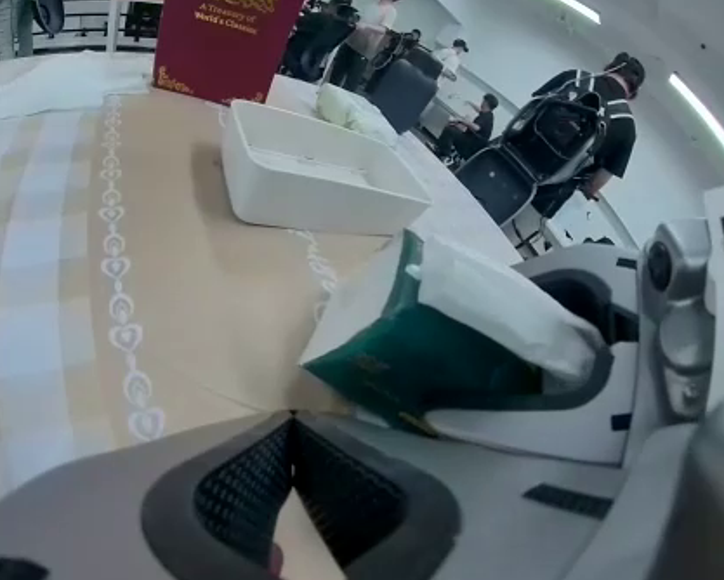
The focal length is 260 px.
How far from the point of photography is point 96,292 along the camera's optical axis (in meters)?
0.105

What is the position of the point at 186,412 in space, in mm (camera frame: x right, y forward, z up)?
(-89, 110, -67)

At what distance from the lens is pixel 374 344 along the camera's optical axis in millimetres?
112

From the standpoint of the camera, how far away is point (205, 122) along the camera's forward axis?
0.250 metres

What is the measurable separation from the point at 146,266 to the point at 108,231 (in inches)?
1.70

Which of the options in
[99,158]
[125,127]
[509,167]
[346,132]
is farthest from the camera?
[509,167]

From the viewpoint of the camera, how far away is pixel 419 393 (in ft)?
0.410

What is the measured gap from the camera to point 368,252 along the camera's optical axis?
280mm

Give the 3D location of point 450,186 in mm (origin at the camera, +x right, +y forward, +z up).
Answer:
(224, 631, 250)

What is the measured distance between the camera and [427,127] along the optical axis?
3936mm

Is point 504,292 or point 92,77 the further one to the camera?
point 92,77

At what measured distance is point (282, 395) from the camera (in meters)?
0.148

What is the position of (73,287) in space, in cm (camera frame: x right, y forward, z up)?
(-16.7, 9.6, 0.1)

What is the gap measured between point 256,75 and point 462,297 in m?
0.383

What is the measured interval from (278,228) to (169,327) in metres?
0.130

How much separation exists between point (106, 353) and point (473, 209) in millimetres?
714

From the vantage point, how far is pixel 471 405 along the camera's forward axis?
0.386 feet

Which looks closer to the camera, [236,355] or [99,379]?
[99,379]

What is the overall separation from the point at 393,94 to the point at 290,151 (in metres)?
0.485

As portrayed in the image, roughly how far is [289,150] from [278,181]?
12.8 cm

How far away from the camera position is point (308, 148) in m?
0.287

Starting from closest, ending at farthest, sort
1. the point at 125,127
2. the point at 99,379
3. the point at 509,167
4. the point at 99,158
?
the point at 99,379
the point at 99,158
the point at 125,127
the point at 509,167

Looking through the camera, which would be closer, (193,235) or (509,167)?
(193,235)
